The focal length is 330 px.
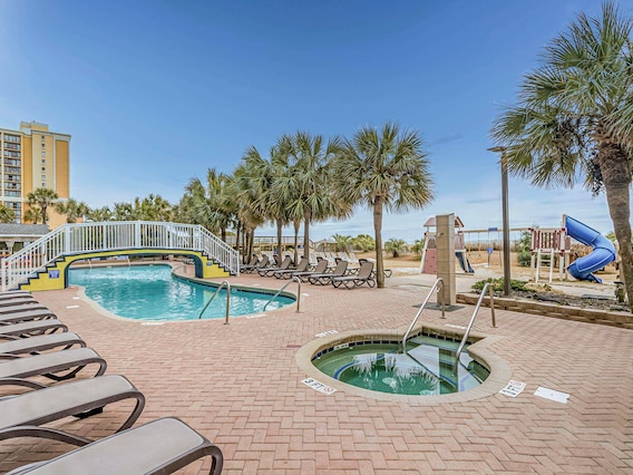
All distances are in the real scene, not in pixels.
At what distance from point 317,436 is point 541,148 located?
7535 mm

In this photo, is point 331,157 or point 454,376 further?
point 331,157

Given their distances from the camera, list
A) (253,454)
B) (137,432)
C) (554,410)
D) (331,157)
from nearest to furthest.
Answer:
1. (137,432)
2. (253,454)
3. (554,410)
4. (331,157)

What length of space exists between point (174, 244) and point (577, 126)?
46.8 ft

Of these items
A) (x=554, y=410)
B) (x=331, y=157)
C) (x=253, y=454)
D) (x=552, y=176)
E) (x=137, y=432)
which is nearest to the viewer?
(x=137, y=432)

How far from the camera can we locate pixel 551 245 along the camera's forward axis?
1321 centimetres

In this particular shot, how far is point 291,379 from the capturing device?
3.85m

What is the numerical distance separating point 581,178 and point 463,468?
27.3 ft

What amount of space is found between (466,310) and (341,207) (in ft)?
26.1

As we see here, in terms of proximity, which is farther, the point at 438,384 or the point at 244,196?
the point at 244,196

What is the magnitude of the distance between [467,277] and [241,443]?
51.2 feet

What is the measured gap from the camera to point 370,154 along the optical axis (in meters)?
11.3

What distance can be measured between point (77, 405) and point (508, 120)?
9.08m

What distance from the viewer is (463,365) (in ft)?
16.9

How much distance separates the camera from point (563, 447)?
262cm

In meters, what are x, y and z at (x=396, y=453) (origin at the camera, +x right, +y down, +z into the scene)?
(0.59, 1.61, 2.49)

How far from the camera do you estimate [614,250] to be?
47.4ft

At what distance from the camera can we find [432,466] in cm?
235

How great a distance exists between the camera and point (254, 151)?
1659 centimetres

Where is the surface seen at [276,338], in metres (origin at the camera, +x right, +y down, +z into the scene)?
(-0.67, 1.69, 5.50)

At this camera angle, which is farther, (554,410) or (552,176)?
(552,176)

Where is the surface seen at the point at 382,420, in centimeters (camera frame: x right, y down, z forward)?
(58, 162, 295)

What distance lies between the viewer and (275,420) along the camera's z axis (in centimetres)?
292
